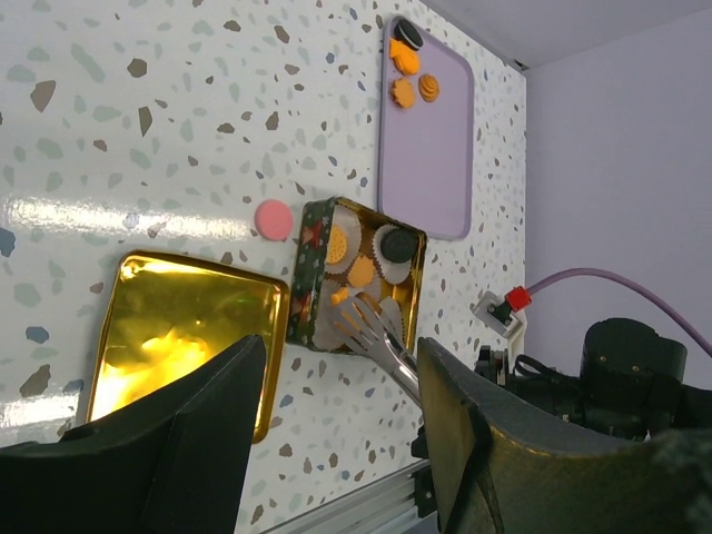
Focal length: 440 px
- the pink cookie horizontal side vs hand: left
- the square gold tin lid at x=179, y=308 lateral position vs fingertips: 16 centimetres left
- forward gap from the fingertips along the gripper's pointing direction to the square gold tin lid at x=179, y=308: 16 centimetres
